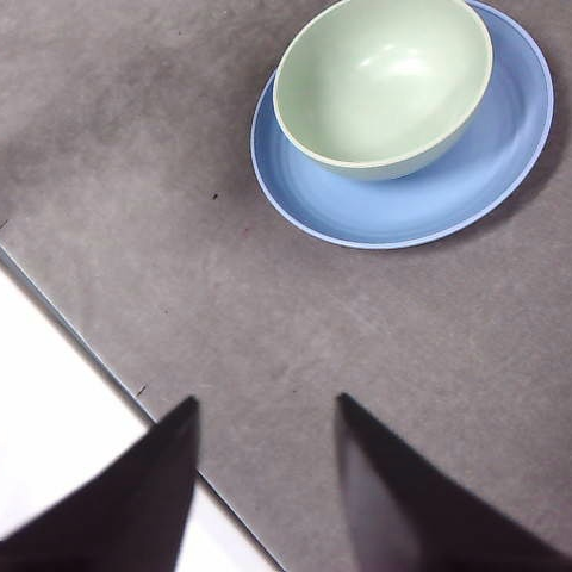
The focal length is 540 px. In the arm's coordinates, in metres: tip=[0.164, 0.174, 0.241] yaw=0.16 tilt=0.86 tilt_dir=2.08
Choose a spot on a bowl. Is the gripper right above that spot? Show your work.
Bowl: pixel (380, 84)
Spot straight below the gripper: (404, 482)
Gap right in the picture: about 0.013 m, after correcting for the viewing angle (in raw pixels, the point is left of the landing spot)
Gap up in the picture: about 0.273 m
Picture right, in the arm's axes = (cos(yaw), sin(yaw)) = (cos(0.16), sin(0.16)) = (0.987, 0.159)
Picture up, in the arm's axes = (-sin(yaw), cos(yaw)) = (-0.159, 0.987)
Move = gap right * picture right + gap up * picture up = 0.013 * (0.987, 0.159) + 0.273 * (-0.159, 0.987) = (-0.031, 0.272) m
Target = tip + move = (0.164, 0.174) + (-0.031, 0.272) = (0.133, 0.446) m
Distance to move = sqrt((-0.031)^2 + 0.272^2) = 0.274 m
Lined up (within 0.02 m)? 0.274 >= 0.02, so no
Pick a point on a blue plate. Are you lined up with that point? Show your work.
Blue plate: pixel (420, 207)
Spot straight below the gripper: (404, 482)
Gap right in the picture: about 0.029 m
Gap up in the picture: about 0.172 m
Picture right, in the arm's axes = (cos(yaw), sin(yaw)) = (cos(0.16), sin(0.16)) = (0.987, 0.159)
Picture up, in the arm's axes = (-sin(yaw), cos(yaw)) = (-0.159, 0.987)
Move = gap right * picture right + gap up * picture up = 0.029 * (0.987, 0.159) + 0.172 * (-0.159, 0.987) = (0.001, 0.174) m
Target = tip + move = (0.164, 0.174) + (0.001, 0.174) = (0.165, 0.348) m
Distance to move = sqrt(0.001^2 + 0.174^2) = 0.174 m
Lined up (within 0.02 m)? 0.174 >= 0.02, so no
